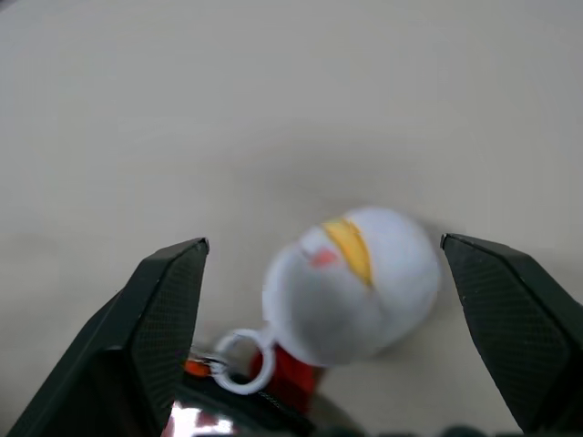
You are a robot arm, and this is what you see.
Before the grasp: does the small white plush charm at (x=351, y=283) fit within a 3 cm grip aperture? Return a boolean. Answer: false
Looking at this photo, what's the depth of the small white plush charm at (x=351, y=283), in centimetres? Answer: 11.1 cm
